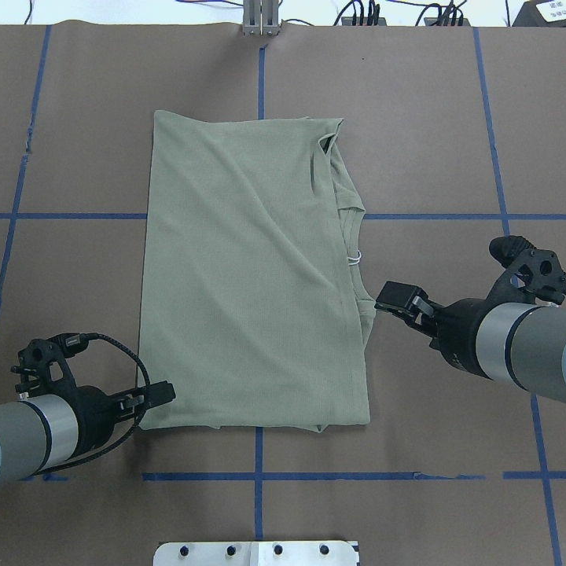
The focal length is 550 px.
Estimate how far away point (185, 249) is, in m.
0.858
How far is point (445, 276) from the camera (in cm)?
86.6
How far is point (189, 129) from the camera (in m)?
0.928
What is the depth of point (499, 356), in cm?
46.8
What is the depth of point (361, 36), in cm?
103.2
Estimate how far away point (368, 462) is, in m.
0.765
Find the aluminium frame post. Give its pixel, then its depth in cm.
(260, 17), 99.1 cm
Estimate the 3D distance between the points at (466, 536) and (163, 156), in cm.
72.8
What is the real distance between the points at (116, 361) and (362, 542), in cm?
42.5
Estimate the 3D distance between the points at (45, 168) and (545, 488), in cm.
91.4
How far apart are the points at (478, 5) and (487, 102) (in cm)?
37.0
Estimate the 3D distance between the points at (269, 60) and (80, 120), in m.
0.358
